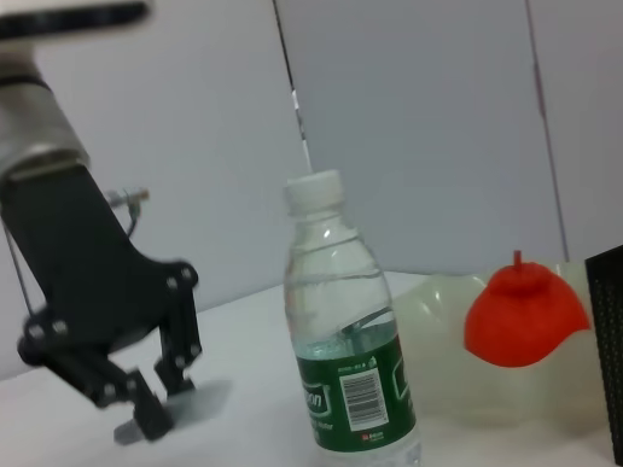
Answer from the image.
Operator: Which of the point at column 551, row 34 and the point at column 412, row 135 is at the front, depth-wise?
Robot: The point at column 551, row 34.
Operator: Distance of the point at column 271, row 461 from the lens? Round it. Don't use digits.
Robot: Forty-seven centimetres.
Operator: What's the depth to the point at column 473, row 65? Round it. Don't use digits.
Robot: Seventy-three centimetres.
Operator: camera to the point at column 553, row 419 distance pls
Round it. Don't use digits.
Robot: Forty-four centimetres.
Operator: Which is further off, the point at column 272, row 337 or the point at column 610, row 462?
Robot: The point at column 272, row 337.
